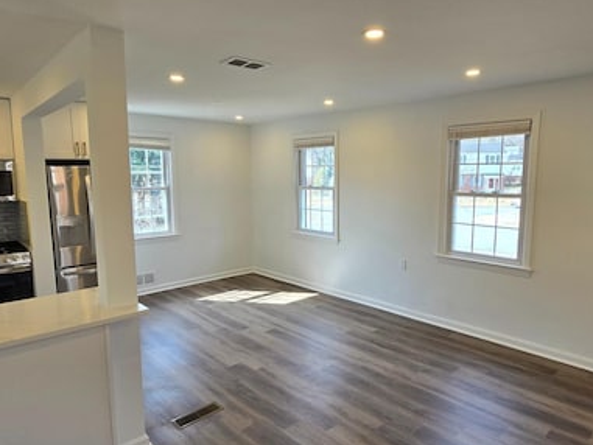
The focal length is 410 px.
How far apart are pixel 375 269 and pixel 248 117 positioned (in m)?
2.64

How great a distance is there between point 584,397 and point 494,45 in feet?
8.19

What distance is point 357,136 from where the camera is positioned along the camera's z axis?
16.0 feet

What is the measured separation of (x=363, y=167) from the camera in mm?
4840

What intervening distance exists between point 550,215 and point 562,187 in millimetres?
255

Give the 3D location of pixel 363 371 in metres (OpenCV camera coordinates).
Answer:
(0.56, 1.21, 3.33)

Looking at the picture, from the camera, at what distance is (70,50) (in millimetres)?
2426

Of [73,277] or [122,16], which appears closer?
[122,16]

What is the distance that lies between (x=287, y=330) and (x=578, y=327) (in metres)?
2.62

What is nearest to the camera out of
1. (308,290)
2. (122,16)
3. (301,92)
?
(122,16)

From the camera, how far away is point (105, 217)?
7.33 ft

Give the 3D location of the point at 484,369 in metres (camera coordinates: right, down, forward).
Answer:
(1.55, 1.20, 3.28)

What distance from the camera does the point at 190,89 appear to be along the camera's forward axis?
3763 millimetres

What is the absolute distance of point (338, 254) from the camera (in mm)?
5327

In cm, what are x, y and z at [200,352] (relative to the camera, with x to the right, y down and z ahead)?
(-85, 117, 377)

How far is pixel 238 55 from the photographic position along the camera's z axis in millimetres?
2699

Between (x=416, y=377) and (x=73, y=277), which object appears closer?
(x=416, y=377)

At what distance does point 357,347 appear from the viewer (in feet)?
12.4

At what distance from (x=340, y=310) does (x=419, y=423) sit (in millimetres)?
2246

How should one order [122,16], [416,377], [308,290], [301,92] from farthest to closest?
[308,290] → [301,92] → [416,377] → [122,16]

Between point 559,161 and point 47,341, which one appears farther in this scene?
point 559,161

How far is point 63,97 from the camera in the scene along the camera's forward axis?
9.40ft

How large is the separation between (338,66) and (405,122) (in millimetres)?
1654
